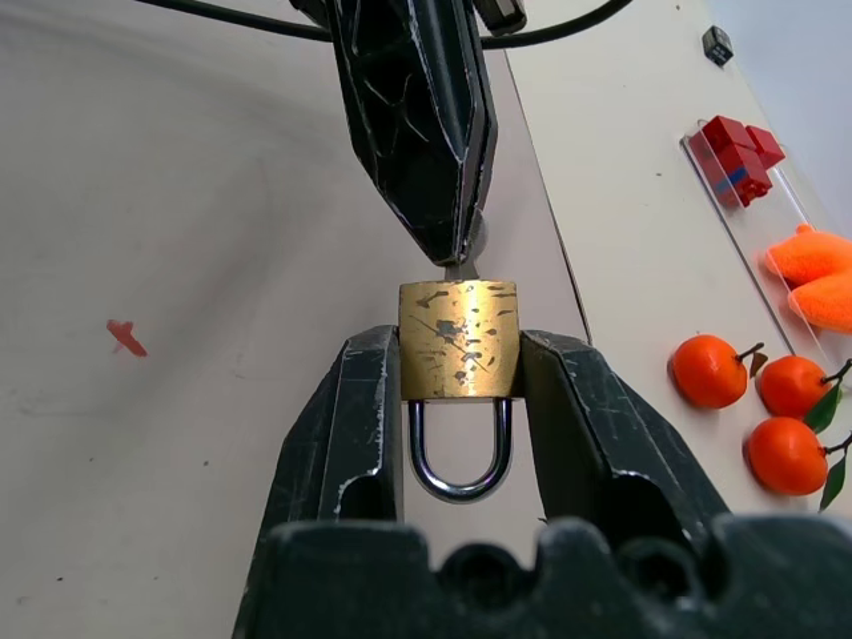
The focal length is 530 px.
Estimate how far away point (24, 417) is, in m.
0.150
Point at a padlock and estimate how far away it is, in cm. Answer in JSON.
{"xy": [459, 333], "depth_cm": 9.7}
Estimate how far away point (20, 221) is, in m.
0.172
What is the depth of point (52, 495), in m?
0.145
